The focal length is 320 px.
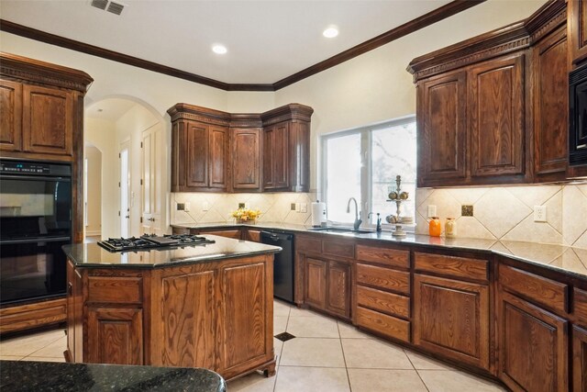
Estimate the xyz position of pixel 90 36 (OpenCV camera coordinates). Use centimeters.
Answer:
(-227, -178, 359)

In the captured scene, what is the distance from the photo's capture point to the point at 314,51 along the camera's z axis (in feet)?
13.1

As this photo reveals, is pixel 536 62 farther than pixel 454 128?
No

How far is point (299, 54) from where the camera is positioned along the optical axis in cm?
405

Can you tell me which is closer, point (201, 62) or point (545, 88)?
point (545, 88)

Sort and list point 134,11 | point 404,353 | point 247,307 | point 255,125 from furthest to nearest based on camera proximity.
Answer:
point 255,125, point 134,11, point 404,353, point 247,307

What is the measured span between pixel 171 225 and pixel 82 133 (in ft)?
5.58

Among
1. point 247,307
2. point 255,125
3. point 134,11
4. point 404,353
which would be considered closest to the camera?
point 247,307

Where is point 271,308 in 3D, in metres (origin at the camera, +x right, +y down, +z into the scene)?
(-0.16, 0.79, 2.28)

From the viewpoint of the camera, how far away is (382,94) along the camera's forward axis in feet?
11.8

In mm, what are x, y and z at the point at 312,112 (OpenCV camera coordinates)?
(258, -1145, 4418)

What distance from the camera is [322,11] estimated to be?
10.2 feet

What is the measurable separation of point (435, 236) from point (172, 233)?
341 cm

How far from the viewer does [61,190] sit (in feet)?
10.3

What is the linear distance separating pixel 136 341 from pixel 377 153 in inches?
117

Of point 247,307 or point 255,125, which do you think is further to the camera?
point 255,125

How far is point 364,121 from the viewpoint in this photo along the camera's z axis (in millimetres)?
3781

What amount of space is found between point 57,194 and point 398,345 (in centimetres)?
344

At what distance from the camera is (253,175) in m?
4.75

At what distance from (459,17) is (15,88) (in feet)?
13.5

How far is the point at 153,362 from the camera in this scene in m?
1.75

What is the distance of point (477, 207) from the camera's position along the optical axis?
2.83 metres

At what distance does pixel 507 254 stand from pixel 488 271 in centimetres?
22
